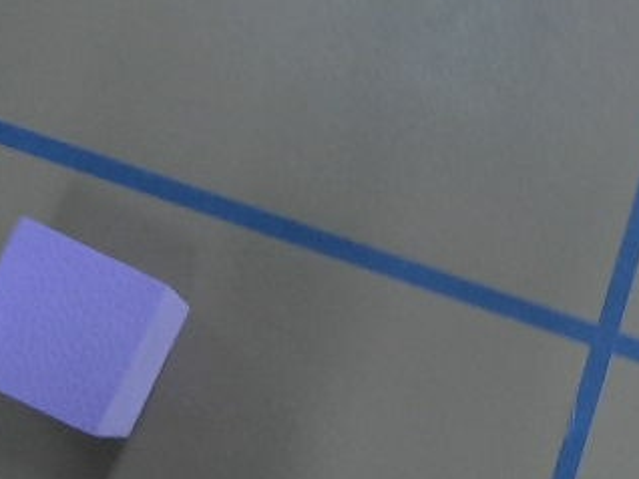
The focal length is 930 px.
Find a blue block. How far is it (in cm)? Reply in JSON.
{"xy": [71, 331], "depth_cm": 33.5}
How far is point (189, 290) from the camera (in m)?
0.398
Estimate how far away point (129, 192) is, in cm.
40.0
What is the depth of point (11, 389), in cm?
33.1
